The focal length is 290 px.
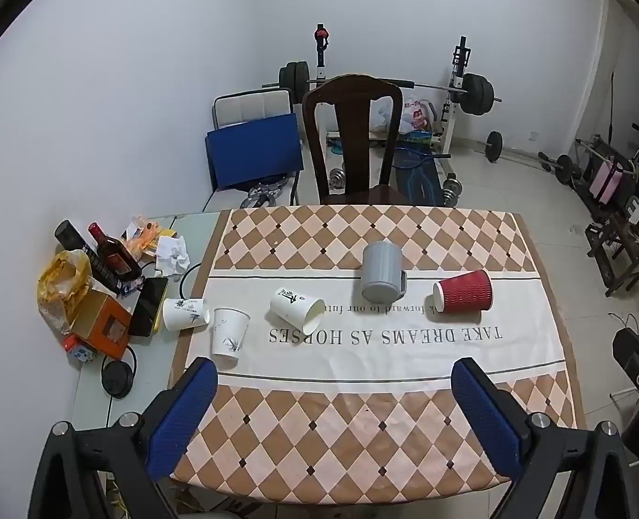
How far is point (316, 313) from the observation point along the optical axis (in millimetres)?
548

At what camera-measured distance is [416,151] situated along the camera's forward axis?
1.87 meters

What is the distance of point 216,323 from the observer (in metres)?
0.50

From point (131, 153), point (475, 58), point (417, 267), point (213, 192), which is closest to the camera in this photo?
point (417, 267)

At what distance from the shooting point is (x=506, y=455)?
0.06m

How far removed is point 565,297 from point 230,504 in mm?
2062

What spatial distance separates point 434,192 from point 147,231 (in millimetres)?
1591

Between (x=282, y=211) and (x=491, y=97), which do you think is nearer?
(x=282, y=211)

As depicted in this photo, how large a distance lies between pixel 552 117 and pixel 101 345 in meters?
3.38

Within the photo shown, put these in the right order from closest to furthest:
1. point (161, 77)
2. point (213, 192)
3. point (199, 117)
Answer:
1. point (161, 77)
2. point (199, 117)
3. point (213, 192)

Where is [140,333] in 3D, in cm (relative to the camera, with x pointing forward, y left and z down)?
(53.3, 40.2, 15.7)

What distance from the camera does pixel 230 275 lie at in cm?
63.8

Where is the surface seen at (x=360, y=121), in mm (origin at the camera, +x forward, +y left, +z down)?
(1063, -162, -567)

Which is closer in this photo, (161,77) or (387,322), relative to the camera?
(387,322)

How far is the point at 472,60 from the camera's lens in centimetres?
162.1

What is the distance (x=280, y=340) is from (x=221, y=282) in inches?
8.10

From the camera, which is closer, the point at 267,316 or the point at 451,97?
the point at 267,316

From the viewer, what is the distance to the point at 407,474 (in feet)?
1.17

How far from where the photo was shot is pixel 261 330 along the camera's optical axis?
21.54 inches

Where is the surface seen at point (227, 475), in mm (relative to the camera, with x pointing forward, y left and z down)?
(371, 167, 369)

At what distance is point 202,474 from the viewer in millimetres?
368

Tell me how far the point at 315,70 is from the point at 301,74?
359mm

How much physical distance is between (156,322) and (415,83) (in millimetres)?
2046
